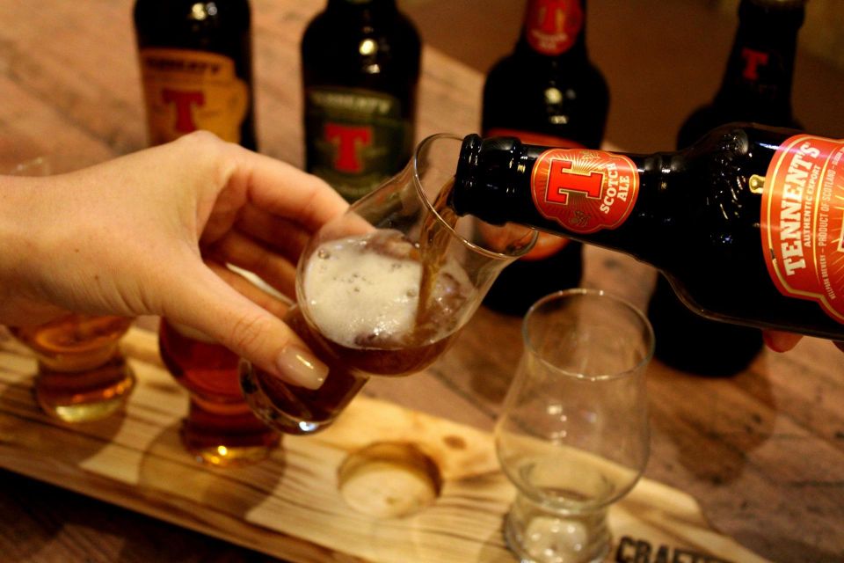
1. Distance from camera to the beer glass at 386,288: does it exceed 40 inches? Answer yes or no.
no
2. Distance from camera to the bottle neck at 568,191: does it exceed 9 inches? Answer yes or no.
yes
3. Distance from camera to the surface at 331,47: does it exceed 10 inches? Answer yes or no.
yes
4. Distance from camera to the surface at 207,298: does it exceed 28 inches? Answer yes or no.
no
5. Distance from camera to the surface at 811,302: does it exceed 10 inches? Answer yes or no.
yes
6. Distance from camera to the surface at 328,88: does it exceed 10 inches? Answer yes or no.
yes
